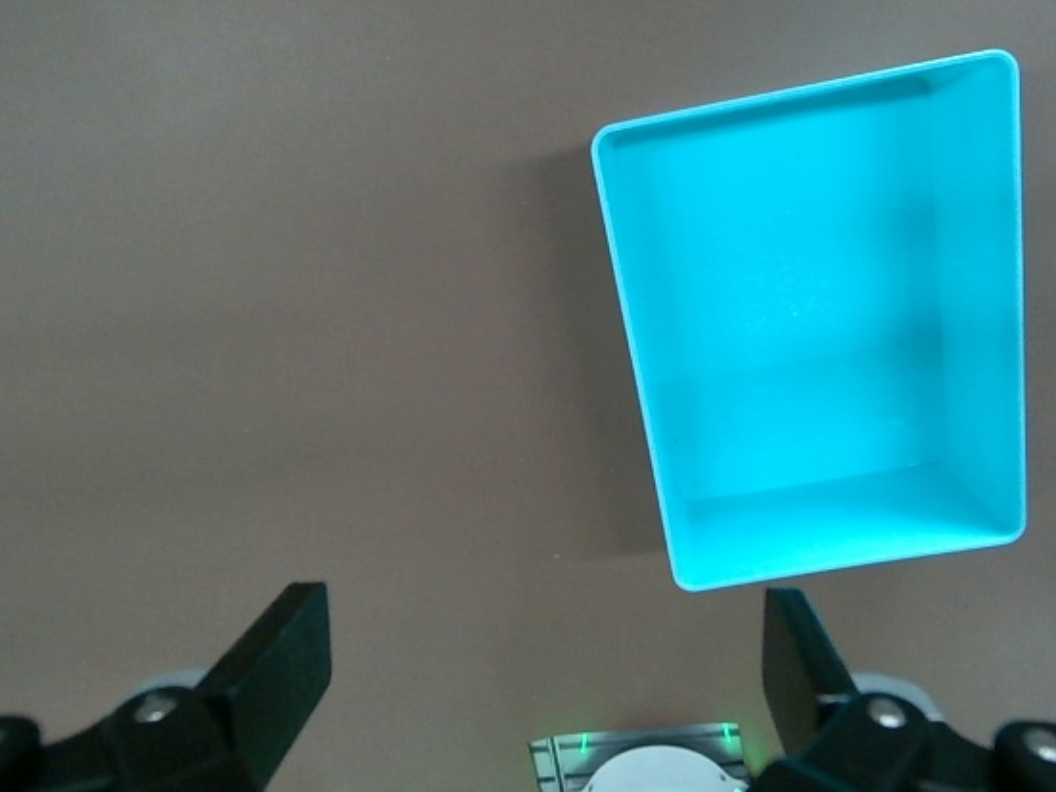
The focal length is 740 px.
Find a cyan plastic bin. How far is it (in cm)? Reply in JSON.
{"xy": [817, 256], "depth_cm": 54.1}
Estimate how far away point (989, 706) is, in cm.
66.5
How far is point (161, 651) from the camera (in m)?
0.667
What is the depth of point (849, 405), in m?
0.574
